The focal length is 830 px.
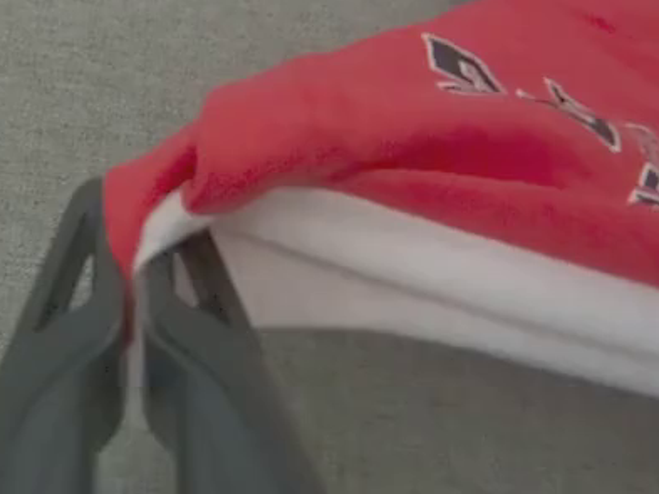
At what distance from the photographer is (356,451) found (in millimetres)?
202

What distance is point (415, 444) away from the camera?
0.21 m

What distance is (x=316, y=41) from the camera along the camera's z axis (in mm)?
247

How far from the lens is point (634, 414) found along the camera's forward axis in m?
0.23

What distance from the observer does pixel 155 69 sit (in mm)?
225

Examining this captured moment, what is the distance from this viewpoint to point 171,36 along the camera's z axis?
232 millimetres

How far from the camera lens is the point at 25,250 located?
0.624ft

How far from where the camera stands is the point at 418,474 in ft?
0.67
